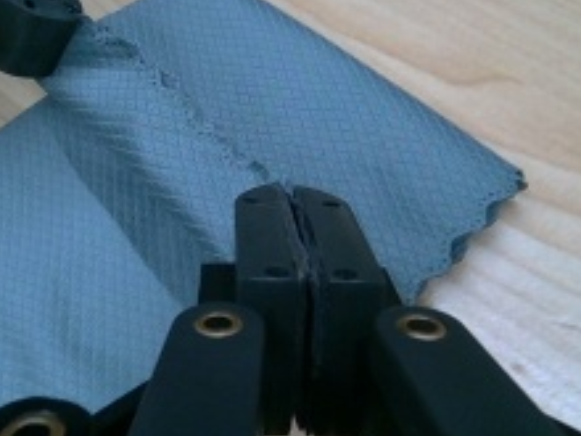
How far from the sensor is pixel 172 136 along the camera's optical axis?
0.419ft

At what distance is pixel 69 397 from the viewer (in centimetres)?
11.6

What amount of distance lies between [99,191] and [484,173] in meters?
0.098

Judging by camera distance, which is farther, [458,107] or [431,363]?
[458,107]

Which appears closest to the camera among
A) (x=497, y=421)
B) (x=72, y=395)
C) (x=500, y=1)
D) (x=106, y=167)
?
(x=497, y=421)

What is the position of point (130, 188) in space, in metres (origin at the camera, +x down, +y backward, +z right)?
(-0.007, -0.140, -0.040)

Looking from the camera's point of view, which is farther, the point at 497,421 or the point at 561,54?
the point at 561,54

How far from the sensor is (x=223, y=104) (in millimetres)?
160

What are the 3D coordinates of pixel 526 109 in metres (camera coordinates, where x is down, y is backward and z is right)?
(-0.031, -0.168, 0.066)

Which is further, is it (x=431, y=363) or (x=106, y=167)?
(x=106, y=167)

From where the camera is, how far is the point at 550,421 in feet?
0.187

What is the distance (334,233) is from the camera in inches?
3.47

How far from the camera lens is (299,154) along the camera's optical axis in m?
0.147

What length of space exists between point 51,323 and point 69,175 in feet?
0.153

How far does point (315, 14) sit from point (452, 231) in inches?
3.97

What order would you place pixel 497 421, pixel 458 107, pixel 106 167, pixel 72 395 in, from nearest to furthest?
pixel 497 421 < pixel 72 395 < pixel 106 167 < pixel 458 107

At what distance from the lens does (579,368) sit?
0.422 ft

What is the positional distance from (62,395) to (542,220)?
0.120m

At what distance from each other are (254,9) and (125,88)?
0.202 feet

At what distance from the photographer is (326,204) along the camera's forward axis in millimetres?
97

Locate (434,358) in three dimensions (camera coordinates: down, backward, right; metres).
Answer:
(0.016, -0.066, 0.016)

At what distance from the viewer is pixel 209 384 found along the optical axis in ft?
0.195

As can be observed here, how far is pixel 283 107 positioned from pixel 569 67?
0.086 meters
